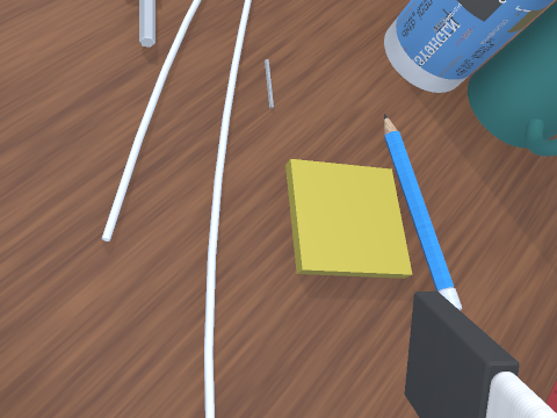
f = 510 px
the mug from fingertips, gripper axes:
right 21.1cm; up 5.2cm; forward 22.4cm
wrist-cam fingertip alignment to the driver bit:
right 4.5cm; up 5.2cm
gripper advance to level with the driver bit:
23.2cm
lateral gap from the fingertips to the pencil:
right 13.1cm
